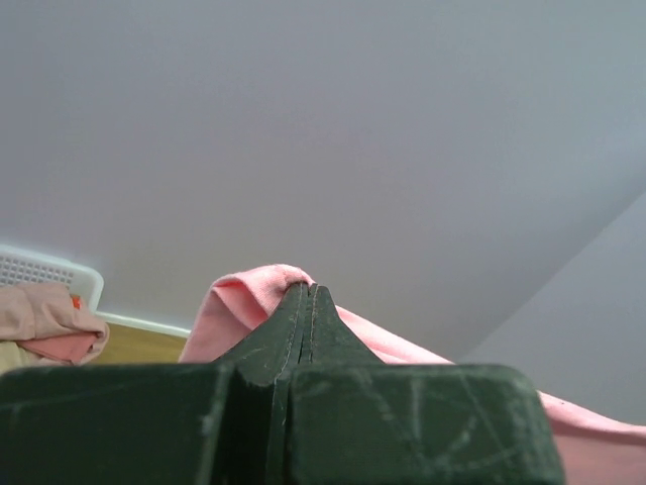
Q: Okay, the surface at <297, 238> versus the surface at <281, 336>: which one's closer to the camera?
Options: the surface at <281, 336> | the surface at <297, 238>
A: the surface at <281, 336>
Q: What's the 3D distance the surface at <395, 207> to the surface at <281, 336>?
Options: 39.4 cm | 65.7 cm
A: 65.7 cm
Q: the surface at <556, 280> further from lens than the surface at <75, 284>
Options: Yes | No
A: Yes
